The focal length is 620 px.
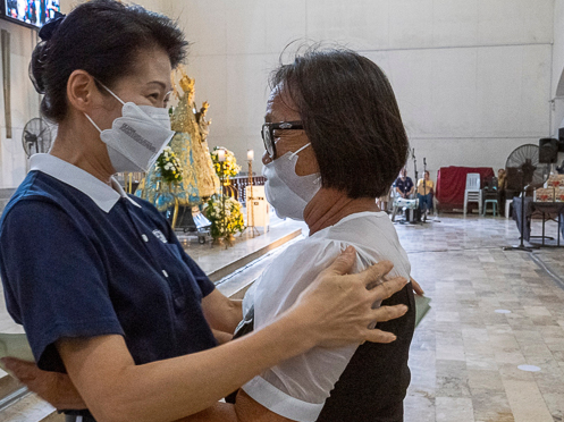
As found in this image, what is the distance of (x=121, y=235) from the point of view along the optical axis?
1.07 meters

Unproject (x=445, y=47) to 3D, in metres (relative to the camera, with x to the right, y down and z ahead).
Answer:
(4.25, -4.26, 16.26)

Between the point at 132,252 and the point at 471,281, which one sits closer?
the point at 132,252

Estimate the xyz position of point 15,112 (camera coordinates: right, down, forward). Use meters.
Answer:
(-4.98, -1.83, 11.60)

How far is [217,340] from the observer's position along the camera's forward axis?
4.16 feet

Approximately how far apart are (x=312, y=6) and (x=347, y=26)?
43.8 inches

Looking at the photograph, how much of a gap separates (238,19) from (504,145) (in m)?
7.92

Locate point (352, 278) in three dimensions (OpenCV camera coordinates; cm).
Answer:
(10, 10, 86)

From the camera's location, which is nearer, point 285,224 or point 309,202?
point 309,202

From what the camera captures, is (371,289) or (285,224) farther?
(285,224)

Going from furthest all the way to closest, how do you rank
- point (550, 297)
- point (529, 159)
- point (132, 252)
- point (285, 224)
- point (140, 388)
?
point (529, 159) → point (285, 224) → point (550, 297) → point (132, 252) → point (140, 388)

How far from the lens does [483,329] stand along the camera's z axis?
5089mm

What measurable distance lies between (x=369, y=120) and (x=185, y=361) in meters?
0.48

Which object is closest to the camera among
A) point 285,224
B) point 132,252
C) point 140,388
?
point 140,388

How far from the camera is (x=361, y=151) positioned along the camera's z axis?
1.02 metres

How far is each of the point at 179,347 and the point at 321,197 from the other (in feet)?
1.22

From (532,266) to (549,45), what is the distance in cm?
954

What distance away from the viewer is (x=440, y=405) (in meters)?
3.48

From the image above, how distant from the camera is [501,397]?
360 cm

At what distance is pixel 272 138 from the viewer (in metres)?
1.12

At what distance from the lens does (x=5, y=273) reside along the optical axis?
3.13 ft

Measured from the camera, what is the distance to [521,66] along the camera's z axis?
1583 centimetres

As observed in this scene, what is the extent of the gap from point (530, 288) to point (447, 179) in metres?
9.33
